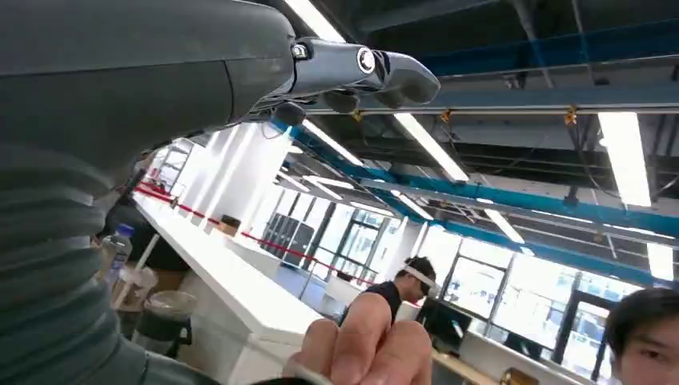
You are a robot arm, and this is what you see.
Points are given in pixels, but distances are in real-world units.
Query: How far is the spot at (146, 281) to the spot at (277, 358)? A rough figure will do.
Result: 60 centimeters
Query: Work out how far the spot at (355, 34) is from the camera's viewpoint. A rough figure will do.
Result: 283 centimeters
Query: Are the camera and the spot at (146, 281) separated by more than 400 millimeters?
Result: Yes
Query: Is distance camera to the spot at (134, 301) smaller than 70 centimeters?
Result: No
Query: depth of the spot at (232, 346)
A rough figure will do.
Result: 71 centimeters
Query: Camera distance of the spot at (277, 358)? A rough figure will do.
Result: 42 centimeters
